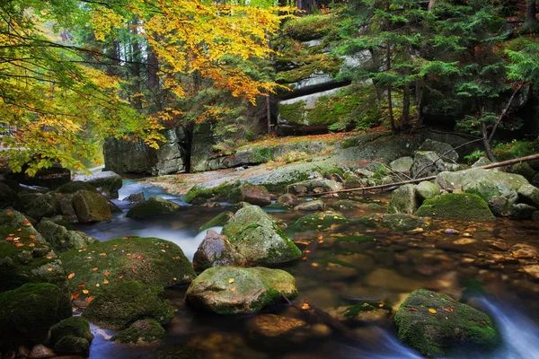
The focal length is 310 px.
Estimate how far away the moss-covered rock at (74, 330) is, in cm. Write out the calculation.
Endpoints: (49, 336), (93, 334)
Actual size ≈ 40.1 cm
Size in the image = √((93 − 49)² + (336 − 334)²) = 44 px
Depth = focal length × actual size / size in the image = 310 × 40.1 / 44 = 282.5 cm
